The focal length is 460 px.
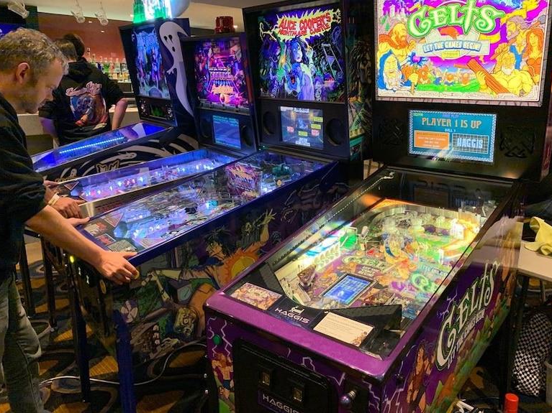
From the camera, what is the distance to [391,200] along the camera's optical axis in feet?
6.80

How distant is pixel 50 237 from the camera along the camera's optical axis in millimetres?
1581

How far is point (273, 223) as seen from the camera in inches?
86.2

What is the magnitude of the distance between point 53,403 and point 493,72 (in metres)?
2.42

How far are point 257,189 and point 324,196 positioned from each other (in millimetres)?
343

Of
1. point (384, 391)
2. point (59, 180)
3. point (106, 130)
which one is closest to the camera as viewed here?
point (384, 391)

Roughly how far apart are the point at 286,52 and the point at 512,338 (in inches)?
67.6

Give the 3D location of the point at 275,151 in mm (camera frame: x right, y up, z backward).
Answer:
(-4, 310, -2598)

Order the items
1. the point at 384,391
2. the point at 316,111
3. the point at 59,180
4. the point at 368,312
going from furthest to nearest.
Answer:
1. the point at 59,180
2. the point at 316,111
3. the point at 368,312
4. the point at 384,391

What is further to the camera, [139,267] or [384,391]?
[139,267]

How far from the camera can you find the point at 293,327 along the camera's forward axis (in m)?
1.22

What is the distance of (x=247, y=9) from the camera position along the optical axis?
2.34m

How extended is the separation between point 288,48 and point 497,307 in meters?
1.53

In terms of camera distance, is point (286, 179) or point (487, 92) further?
point (286, 179)

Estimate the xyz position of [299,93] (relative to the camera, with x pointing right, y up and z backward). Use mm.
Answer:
(118, 578, -2343)

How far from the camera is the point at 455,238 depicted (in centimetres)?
176

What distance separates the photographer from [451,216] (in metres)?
1.91

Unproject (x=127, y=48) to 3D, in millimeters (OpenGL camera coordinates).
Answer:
(-1189, 1270, -3686)

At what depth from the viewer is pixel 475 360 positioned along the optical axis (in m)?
1.79

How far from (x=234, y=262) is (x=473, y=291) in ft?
3.35

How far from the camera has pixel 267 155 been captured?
2659mm

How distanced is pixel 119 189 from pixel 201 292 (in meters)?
0.96
